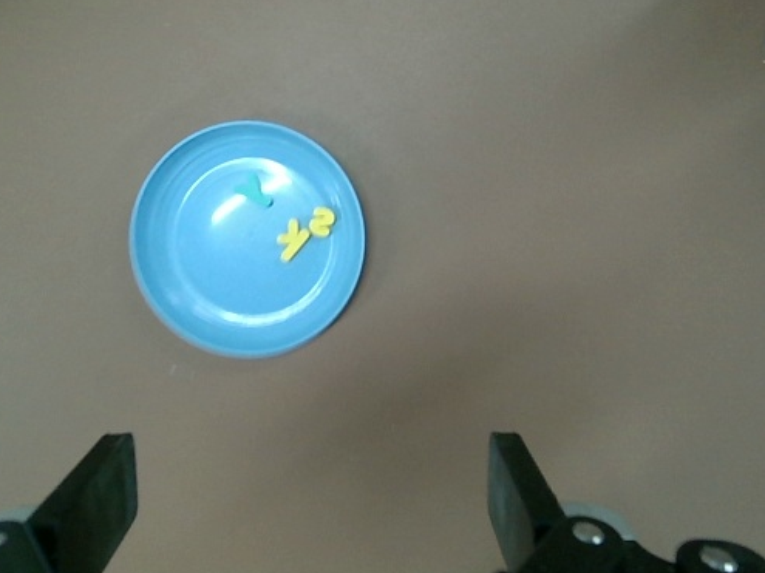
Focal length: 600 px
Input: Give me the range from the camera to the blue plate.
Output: 20.4 in
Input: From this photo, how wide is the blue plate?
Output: 7.8 in
